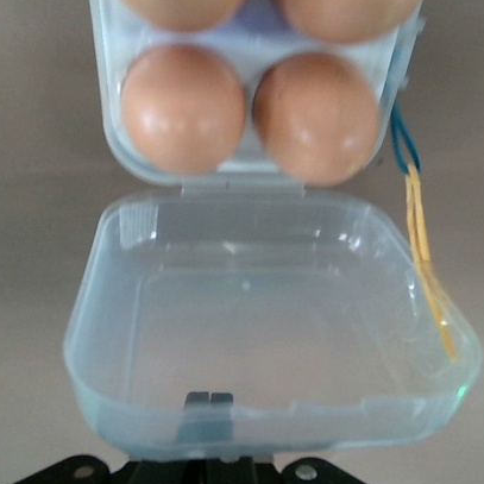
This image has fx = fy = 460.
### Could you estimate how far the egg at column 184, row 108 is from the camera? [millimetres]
The depth is 132mm.

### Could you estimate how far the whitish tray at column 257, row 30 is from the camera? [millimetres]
The depth is 139mm.

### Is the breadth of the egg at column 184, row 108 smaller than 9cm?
Yes

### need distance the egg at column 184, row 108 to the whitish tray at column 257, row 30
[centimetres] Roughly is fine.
roughly 3cm

